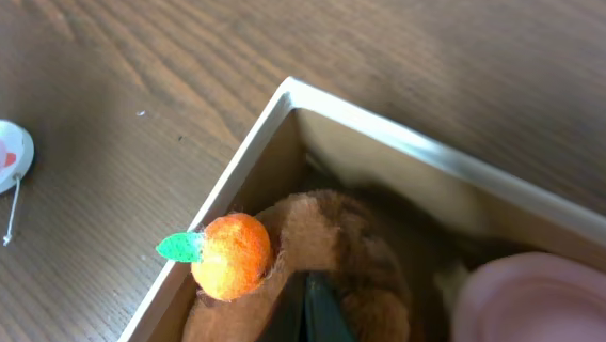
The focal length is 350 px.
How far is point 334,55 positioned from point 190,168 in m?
0.12

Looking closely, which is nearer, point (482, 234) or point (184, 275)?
point (184, 275)

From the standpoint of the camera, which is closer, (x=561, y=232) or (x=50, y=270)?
(x=561, y=232)

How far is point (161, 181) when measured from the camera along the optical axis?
0.697 feet

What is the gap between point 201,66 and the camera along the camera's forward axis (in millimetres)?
232

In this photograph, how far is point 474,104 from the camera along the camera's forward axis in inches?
8.19

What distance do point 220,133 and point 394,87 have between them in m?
0.11

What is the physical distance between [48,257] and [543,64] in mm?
323

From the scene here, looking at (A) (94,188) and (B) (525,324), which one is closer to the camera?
(B) (525,324)

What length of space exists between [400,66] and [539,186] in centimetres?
10.6

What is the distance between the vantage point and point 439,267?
0.18 meters

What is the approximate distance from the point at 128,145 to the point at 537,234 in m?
0.22

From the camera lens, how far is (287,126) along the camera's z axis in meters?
0.12

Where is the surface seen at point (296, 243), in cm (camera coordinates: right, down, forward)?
(-0.2, 2.2, 10.6)

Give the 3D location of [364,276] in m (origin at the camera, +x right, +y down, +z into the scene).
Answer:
(0.018, 0.032, 0.104)

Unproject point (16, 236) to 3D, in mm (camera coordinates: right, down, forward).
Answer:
(-176, 40, 211)

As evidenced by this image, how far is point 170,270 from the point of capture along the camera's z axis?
96 mm

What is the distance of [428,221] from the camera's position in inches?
6.51

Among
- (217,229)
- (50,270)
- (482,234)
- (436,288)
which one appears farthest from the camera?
(50,270)

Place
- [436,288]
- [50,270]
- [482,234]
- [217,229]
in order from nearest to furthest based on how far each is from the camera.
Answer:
1. [217,229]
2. [482,234]
3. [436,288]
4. [50,270]

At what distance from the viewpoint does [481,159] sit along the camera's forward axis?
7.83 inches

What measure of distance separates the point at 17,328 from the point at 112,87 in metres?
0.16

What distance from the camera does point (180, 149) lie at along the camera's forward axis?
217 millimetres
